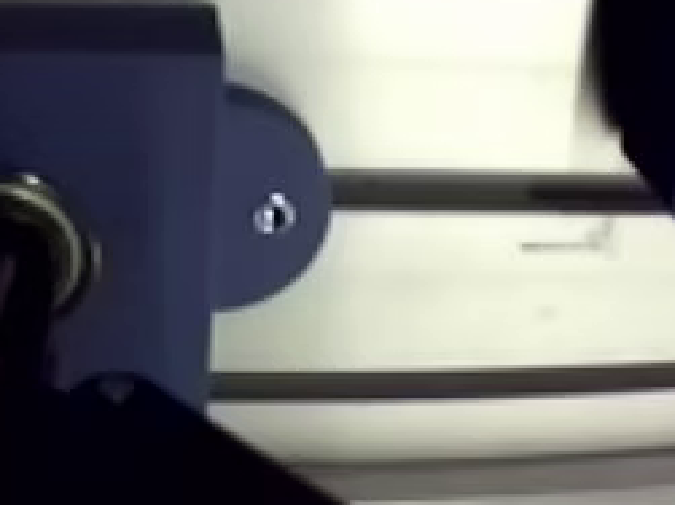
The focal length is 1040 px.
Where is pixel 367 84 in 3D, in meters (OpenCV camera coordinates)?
(0.006, -0.031, 0.193)

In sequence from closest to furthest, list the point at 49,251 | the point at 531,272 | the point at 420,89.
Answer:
the point at 49,251 < the point at 420,89 < the point at 531,272

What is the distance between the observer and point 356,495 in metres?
0.244

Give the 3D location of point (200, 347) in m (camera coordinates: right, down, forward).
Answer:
(-0.026, 0.018, 0.193)

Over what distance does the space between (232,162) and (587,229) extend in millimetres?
79

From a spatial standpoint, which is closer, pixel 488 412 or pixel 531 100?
pixel 531 100

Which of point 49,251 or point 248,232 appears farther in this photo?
point 248,232

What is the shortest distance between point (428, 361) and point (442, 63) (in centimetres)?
7.0

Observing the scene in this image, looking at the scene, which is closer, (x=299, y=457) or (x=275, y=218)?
(x=275, y=218)

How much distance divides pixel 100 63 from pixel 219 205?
41 mm

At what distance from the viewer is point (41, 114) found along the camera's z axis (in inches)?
6.50

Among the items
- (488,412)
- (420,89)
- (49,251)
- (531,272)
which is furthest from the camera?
(488,412)

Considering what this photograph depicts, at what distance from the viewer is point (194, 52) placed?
0.165m

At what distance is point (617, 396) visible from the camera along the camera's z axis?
0.247 m

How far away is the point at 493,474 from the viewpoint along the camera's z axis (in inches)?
9.84

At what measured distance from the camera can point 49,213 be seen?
17.1 cm

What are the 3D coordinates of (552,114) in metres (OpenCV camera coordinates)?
(0.043, -0.027, 0.201)

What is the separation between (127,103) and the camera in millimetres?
166

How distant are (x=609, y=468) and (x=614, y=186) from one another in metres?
0.079

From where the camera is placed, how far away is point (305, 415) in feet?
0.773

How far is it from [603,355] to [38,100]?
0.468 ft

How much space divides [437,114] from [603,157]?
0.038 m

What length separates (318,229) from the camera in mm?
199
